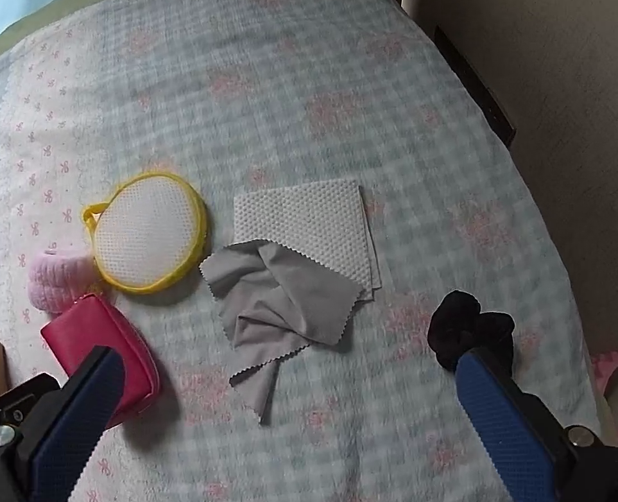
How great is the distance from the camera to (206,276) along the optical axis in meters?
0.28

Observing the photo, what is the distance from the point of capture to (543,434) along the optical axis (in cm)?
6.6

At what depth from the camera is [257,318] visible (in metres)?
0.26

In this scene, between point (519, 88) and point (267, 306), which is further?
point (519, 88)

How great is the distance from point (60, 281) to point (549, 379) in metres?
0.37

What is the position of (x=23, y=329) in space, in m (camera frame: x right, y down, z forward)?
(-0.260, 0.075, 0.285)

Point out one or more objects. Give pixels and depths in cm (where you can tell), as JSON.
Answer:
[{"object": "pink fluffy roll", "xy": [57, 281], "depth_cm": 25.7}, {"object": "grey cloth", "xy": [280, 307], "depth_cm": 26.4}, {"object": "magenta pouch", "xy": [122, 346]}, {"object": "black scrunchie", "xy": [469, 323], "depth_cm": 22.7}, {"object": "white textured cloth", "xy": [306, 217], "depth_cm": 28.5}]

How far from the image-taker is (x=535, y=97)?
39.7cm

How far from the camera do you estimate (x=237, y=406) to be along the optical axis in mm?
254

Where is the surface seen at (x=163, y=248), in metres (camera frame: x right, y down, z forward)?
(-0.111, -0.001, 0.285)

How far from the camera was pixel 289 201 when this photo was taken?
0.29m

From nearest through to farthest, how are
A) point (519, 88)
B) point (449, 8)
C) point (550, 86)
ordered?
1. point (550, 86)
2. point (519, 88)
3. point (449, 8)

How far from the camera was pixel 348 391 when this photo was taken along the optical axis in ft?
0.82

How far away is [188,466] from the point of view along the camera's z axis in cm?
24.2

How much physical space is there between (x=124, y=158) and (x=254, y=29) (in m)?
0.18

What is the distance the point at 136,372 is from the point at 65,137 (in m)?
0.26

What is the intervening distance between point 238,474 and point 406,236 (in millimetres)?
206

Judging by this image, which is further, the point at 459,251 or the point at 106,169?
the point at 106,169
